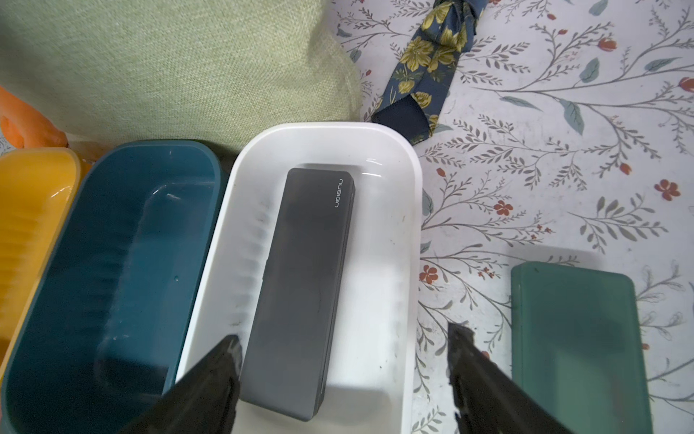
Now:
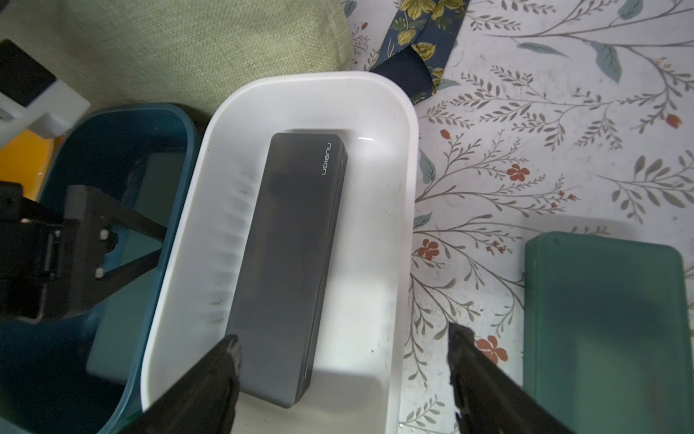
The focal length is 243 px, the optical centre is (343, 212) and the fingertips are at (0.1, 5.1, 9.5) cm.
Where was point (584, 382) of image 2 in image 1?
[562, 390]
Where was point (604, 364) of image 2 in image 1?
[578, 373]
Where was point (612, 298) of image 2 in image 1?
[581, 318]
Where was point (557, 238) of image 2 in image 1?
[536, 267]
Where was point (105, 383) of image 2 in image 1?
[122, 403]
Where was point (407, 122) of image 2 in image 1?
[412, 166]
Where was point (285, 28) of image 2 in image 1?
[309, 87]
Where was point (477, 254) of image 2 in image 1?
[470, 279]
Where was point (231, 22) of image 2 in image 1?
[264, 82]
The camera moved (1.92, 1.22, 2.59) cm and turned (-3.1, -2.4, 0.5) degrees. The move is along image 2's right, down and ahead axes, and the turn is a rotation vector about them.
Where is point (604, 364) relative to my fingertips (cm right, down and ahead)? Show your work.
In image 1: (578, 373)
Lens distortion: small
Without the rotation = (578, 373) rotated by (3.1, 2.4, -0.5) degrees = (591, 359)
Parallax in x = 591 - 604 = -13 px
Pixels from centre = 591 - 343 = 248 px
Depth = (focal length * move right - pixels from centre * move ahead) / parallax = (243 * 1.92 - 248 * 2.59) / (-13) = (466.56 - 642.32) / (-13) = -175.76 / (-13) = 13.5 cm
Right of the camera ≈ 14.6 cm
Down from the camera ≈ 7.9 cm
From the fingertips = (right, down, depth) - fingertips = (14.6, 7.9, 13.5) - (0.1, 5.1, 9.5) = (14.5, 2.8, 4.0) cm
Would closing now pinch that exact spot? no
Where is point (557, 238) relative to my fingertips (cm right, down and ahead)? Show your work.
In image 1: (536, 267)
Lens distortion: small, but non-square pixels can throw off triangulation
Estimated depth ≈ 15.6 cm
Right of the camera ≈ 13.8 cm
Down from the camera ≈ 1.5 cm
From the fingertips = (right, down, depth) - fingertips = (13.8, 1.5, 15.6) - (0.1, 5.1, 9.5) = (13.7, -3.6, 6.1) cm
Would closing now pinch that exact spot? no
